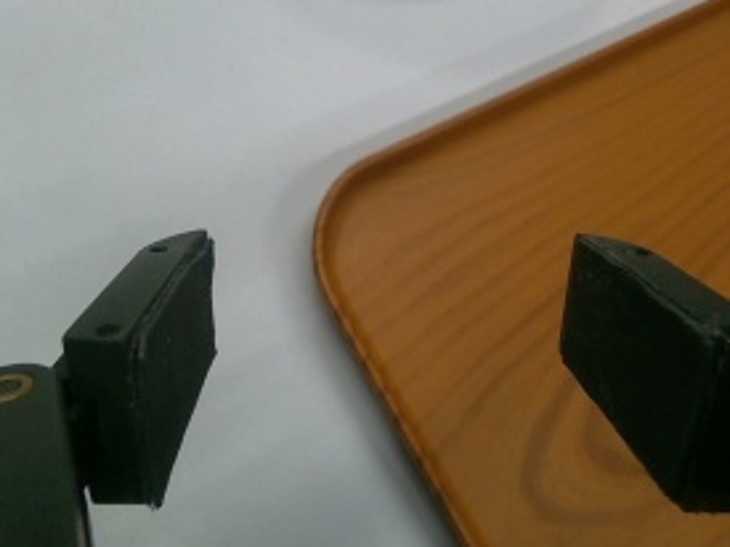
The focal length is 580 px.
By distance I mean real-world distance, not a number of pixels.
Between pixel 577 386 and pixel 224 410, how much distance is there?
0.12 meters

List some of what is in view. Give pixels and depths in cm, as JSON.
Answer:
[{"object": "tray", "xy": [622, 160], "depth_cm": 22.4}]

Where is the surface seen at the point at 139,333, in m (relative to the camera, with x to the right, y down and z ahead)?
(-0.029, 0.008, 0.073)

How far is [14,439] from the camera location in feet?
0.20

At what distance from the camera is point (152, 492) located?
74 millimetres

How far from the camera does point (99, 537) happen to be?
0.15 metres

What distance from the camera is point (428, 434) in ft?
0.58

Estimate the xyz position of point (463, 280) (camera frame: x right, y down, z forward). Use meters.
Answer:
(0.032, 0.002, 0.193)

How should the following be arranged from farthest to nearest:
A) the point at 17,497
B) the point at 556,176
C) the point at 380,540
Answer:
the point at 556,176 > the point at 380,540 > the point at 17,497

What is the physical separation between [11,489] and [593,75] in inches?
9.26

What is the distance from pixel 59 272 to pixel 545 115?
176 millimetres

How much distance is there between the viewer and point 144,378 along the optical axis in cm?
7.2

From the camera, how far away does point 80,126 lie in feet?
0.57

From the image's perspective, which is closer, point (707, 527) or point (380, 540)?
point (380, 540)

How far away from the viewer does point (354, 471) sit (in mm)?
171

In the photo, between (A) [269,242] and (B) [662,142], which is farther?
(B) [662,142]

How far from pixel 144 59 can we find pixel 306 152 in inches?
2.41

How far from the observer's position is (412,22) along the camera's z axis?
21.5 centimetres
